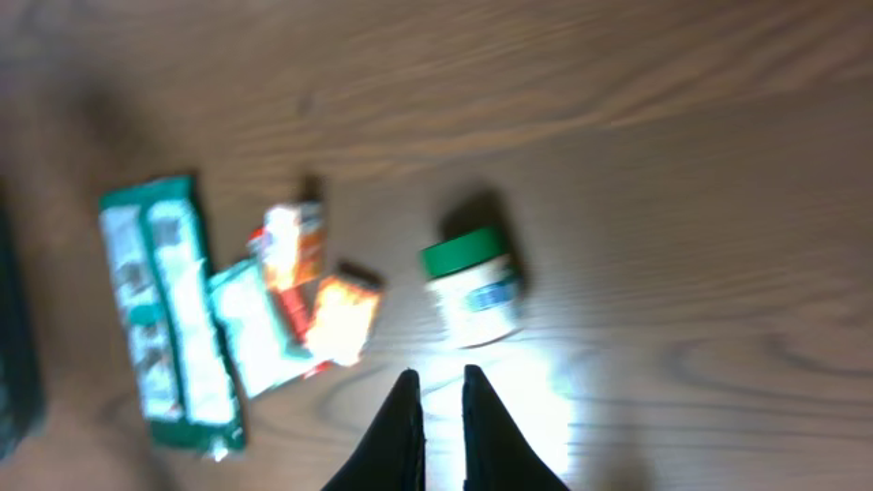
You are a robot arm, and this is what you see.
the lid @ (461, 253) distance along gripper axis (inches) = 9
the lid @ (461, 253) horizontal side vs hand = right
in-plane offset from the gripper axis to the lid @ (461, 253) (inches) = 1 to the right, 3 down
